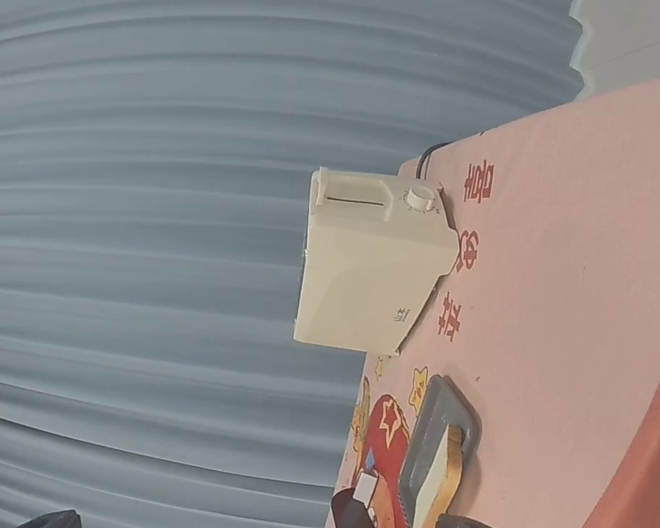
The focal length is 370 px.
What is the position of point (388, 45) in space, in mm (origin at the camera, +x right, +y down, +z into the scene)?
(190, -656, 1083)

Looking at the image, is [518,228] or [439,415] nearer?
[518,228]

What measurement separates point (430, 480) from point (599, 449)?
174 mm

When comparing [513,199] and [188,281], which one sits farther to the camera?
[188,281]

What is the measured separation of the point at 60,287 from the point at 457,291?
1281 millimetres

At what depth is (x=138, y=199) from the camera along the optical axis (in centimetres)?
108.2

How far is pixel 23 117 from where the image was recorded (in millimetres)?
983

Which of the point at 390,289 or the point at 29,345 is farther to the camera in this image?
the point at 29,345

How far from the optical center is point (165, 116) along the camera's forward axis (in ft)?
3.444

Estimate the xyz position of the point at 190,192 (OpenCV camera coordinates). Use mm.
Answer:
(-415, -229, 1094)

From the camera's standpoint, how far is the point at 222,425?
1.219m

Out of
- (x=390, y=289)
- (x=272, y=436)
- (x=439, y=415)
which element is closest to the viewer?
(x=439, y=415)

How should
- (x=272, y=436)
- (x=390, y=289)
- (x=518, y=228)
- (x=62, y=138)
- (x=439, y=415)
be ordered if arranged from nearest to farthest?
(x=518, y=228) < (x=439, y=415) < (x=390, y=289) < (x=62, y=138) < (x=272, y=436)

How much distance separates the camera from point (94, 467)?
120.2cm

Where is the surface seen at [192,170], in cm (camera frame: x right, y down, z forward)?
(-40.4, -29.3, 108.6)

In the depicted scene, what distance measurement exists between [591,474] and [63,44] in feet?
4.979

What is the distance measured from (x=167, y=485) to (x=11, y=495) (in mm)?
978

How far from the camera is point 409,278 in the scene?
0.414 metres

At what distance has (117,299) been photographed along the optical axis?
1124 mm

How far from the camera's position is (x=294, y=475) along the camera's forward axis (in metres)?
1.252

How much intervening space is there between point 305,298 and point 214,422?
0.998 m

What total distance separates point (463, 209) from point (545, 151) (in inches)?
5.34

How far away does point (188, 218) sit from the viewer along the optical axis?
1.107m
